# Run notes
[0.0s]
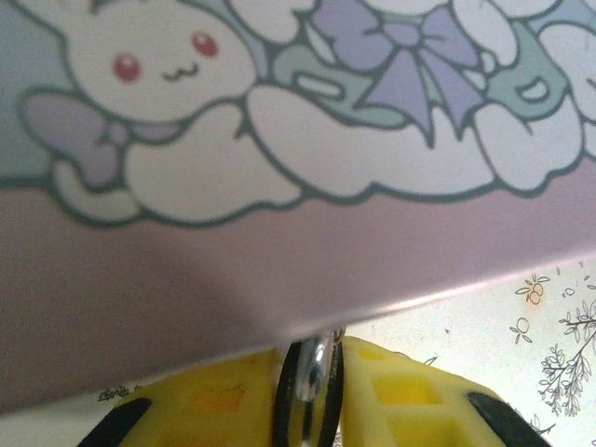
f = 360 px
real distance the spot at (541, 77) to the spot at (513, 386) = 4.7in
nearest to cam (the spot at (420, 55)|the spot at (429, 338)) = The spot at (420, 55)
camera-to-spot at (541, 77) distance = 1.7in
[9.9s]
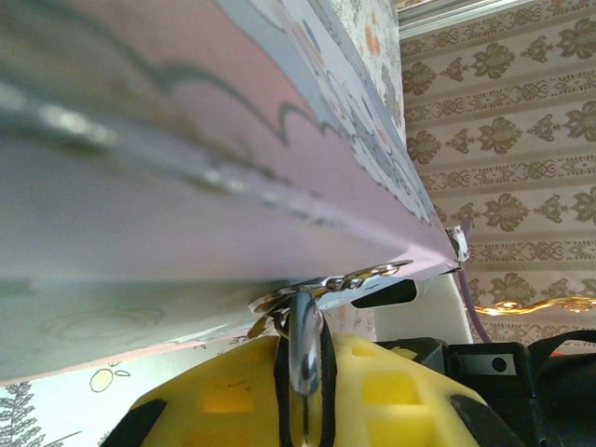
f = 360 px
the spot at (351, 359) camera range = 3.0in
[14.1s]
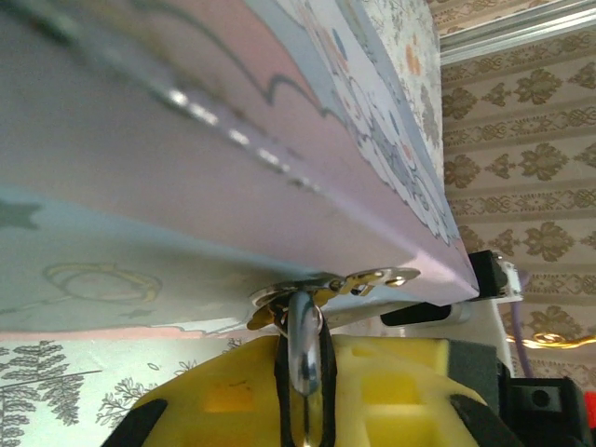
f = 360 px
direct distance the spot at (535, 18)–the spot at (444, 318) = 28.2in
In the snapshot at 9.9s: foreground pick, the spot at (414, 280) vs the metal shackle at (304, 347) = The metal shackle at (304, 347)
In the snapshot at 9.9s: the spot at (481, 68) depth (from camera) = 26.5in
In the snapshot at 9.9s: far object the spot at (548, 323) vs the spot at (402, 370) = The spot at (548, 323)
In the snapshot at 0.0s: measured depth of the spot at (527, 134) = 1.6in
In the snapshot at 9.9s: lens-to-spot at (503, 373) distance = 6.3in
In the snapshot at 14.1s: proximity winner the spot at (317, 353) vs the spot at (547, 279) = The spot at (317, 353)
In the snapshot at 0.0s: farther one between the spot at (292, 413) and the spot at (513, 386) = The spot at (513, 386)
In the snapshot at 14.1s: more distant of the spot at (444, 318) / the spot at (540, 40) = The spot at (540, 40)
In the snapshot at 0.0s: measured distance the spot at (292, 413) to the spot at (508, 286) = 4.1in
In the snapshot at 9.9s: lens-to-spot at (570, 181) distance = 23.7in
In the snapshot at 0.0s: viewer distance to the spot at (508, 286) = 5.3in
